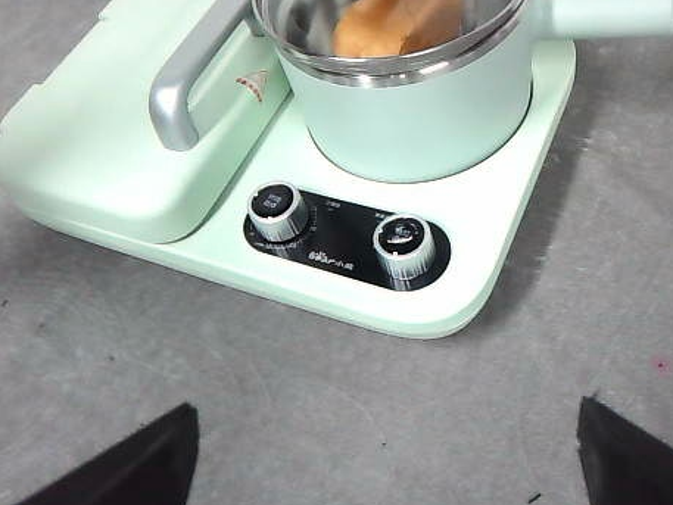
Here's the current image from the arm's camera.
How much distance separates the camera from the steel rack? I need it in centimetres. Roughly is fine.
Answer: can't see any steel rack
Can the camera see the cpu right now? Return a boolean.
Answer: false
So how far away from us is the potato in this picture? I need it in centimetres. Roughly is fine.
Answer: 37
